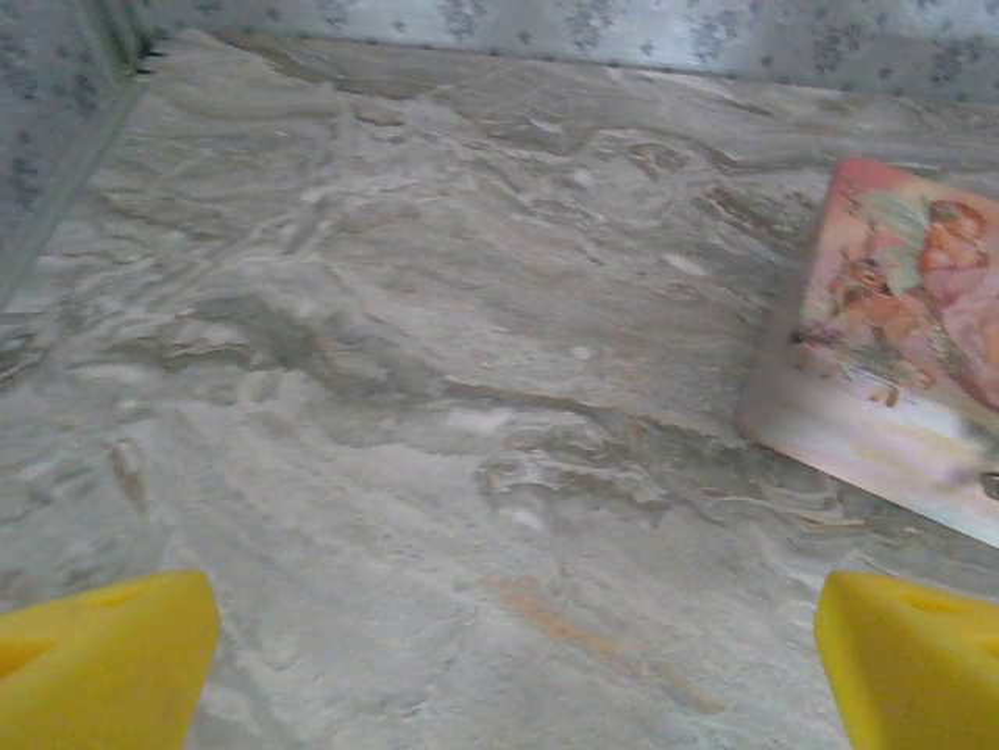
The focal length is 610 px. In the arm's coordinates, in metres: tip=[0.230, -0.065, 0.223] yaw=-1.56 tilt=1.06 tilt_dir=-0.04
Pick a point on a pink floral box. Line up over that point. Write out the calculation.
Pink floral box: pixel (871, 386)
Where the gripper would land: (474, 736)
Error right in the picture ≈ 0.180 m
Error up in the picture ≈ 0.136 m
Picture right, in the arm's axes = (cos(yaw), sin(yaw)) = (cos(-1.56), sin(-1.56)) = (0.011, -1.000)
Picture up, in the arm's axes = (-sin(yaw), cos(yaw)) = (1.000, 0.011)
Move = error right × picture right + error up × picture up = 0.180 × (0.011, -1.000) + 0.136 × (1.000, 0.011) = (0.138, -0.179) m
Target = tip + move = (0.230, -0.065) + (0.138, -0.179) = (0.368, -0.244) m
Distance to move = √(0.138² + (-0.179)²) = 0.226 m
Already lined up (within 0.02 m)? 0.226 ≥ 0.02, so no
